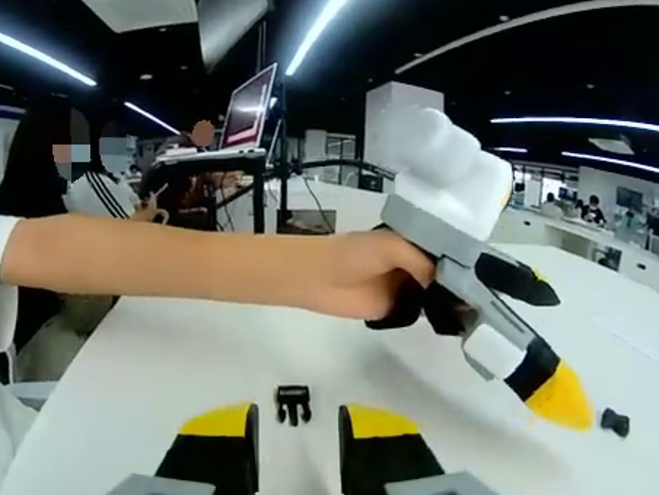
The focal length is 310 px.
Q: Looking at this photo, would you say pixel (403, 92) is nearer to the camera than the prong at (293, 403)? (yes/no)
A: no
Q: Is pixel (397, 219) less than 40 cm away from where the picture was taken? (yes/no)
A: yes
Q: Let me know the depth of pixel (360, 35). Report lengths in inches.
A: Somewhere near 129.3 in.
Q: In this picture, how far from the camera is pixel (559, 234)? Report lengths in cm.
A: Maybe 228.0 cm.
